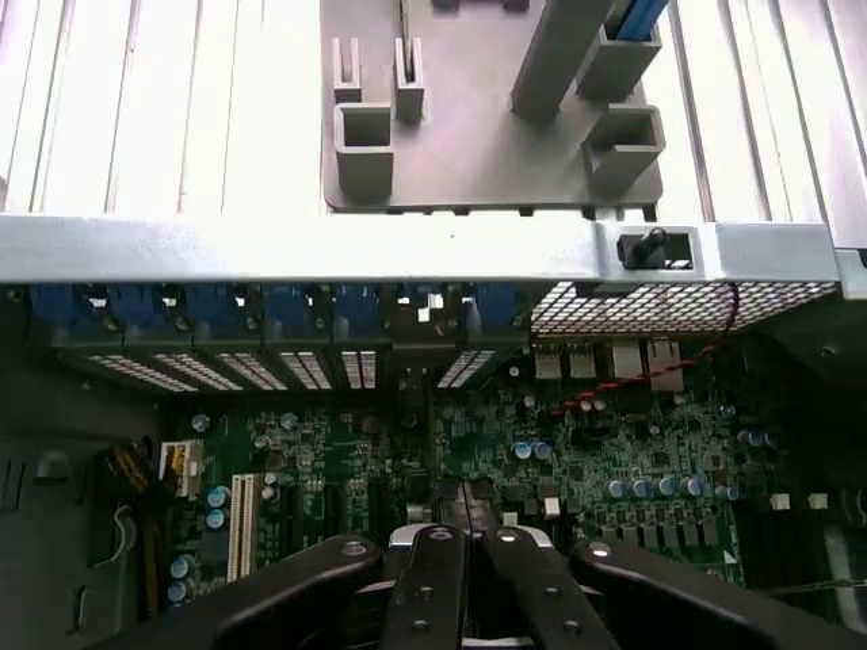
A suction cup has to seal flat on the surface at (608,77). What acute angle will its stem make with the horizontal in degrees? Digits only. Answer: 5
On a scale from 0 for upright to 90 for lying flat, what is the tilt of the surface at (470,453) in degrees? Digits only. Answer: 90
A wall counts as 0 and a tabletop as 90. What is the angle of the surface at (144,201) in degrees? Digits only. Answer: 90
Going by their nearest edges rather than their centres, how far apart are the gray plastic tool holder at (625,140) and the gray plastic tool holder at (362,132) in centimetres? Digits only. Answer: 11.6
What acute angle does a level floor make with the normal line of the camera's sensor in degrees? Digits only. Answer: 74
